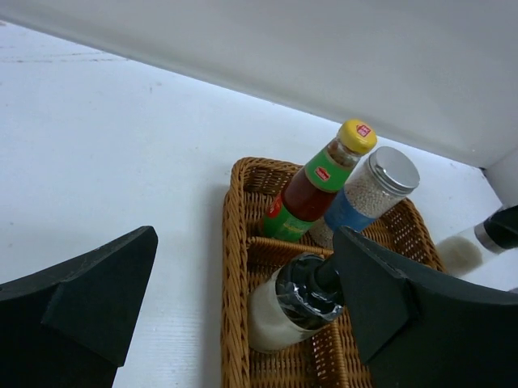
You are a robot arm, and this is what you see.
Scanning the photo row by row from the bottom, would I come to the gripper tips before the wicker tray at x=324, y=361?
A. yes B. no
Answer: B
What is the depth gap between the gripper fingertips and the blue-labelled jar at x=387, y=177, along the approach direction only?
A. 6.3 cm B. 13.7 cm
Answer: B
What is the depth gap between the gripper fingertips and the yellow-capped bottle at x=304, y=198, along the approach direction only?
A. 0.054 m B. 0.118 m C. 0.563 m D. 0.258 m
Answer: B
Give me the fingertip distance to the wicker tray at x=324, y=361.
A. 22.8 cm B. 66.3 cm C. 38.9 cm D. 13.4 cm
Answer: A
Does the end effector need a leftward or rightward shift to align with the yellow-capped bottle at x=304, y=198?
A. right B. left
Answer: A
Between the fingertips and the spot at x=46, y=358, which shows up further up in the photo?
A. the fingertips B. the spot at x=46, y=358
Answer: A
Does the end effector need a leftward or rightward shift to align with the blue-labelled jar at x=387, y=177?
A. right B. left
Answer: A
